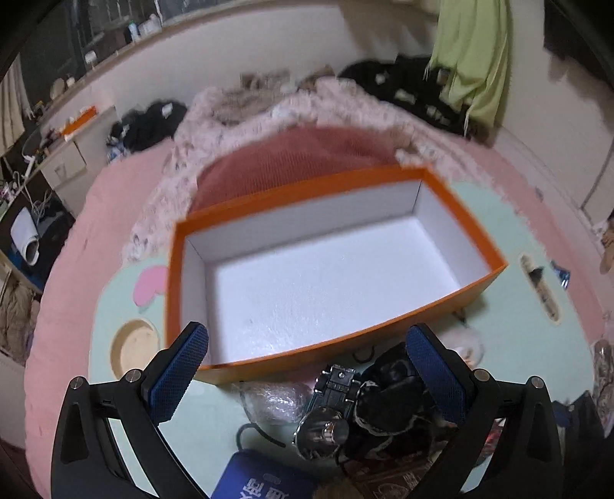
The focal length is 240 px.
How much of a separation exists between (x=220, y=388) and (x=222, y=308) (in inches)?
2.92

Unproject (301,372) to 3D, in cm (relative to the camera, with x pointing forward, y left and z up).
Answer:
(16.9, 0.3, -8.8)

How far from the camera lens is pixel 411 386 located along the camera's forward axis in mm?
124

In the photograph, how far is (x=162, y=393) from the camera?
0.064m

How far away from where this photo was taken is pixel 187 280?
7.34 inches

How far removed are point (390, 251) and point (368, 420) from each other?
6.14 inches

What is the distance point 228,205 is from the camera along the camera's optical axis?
0.642ft

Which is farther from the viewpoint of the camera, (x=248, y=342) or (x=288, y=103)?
(x=288, y=103)

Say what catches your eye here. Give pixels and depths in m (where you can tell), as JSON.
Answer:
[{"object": "metal watch", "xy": [326, 422], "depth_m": 0.127}, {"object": "orange box", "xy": [472, 238], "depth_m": 0.167}, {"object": "blue box", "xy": [261, 480]}]

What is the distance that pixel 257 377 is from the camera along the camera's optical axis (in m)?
0.165

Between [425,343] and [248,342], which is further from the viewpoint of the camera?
[248,342]

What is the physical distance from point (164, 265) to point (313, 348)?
0.686 feet

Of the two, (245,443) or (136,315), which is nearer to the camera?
(245,443)

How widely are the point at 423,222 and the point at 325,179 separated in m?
0.120

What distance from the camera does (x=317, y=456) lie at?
12.0 cm

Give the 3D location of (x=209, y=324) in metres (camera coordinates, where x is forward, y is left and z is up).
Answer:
(0.198, 0.087, -0.060)

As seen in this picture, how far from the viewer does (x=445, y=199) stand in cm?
19.2

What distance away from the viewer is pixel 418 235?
0.233 m
